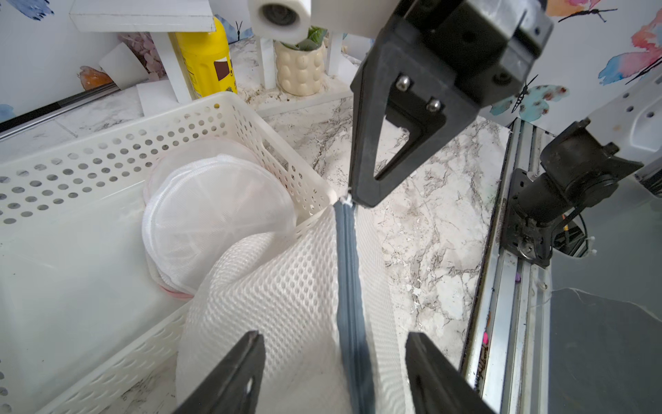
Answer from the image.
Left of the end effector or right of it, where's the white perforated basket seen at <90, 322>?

left

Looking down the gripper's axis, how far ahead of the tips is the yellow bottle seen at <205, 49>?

roughly 35.7 cm

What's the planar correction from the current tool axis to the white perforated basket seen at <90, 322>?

25.3 cm to the left / 11.7 cm down

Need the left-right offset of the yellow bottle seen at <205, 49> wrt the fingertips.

19.5 cm to the left

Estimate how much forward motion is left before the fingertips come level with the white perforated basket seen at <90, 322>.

roughly 10.4 cm

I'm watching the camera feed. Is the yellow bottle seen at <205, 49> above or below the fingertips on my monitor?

above

